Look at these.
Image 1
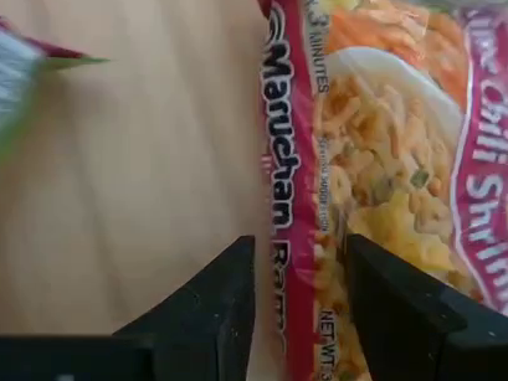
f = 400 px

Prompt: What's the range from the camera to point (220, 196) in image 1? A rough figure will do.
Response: roughly 129 millimetres

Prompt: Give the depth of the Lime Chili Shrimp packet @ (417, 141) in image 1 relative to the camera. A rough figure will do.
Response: roughly 114 millimetres

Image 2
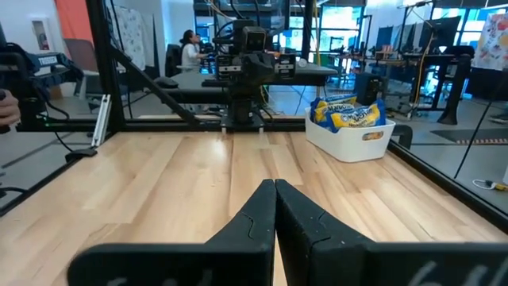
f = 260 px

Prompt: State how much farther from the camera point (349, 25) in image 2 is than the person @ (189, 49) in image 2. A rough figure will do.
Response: roughly 1074 millimetres

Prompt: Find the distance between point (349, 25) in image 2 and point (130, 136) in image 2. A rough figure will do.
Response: roughly 4744 millimetres

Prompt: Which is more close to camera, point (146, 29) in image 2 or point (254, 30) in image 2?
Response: point (254, 30) in image 2

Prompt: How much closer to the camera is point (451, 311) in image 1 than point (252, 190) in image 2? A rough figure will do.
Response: 396 millimetres

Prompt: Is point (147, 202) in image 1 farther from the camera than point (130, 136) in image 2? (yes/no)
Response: no

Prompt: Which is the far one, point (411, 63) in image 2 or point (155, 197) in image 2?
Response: point (411, 63) in image 2

